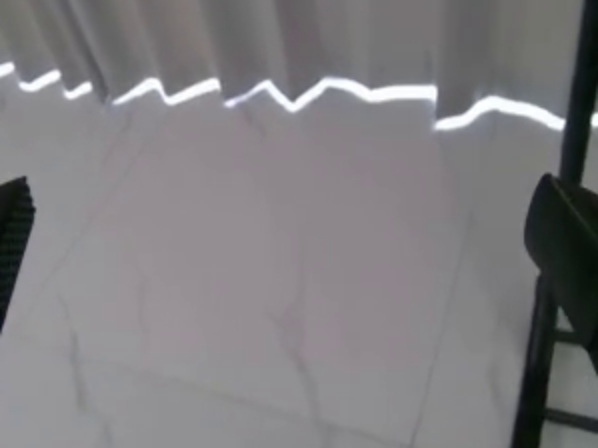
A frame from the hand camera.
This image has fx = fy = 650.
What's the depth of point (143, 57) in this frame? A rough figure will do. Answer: 173 cm
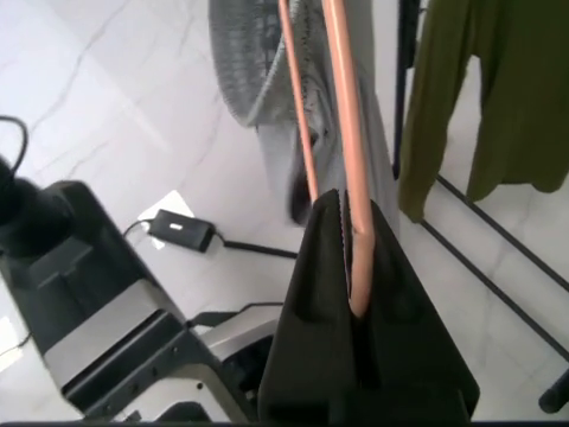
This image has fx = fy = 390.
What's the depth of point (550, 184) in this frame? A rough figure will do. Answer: 68 cm
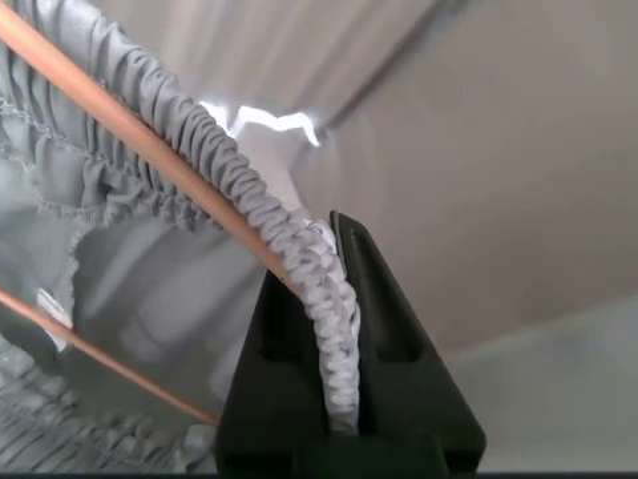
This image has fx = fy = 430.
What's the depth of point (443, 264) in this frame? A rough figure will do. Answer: 125 cm
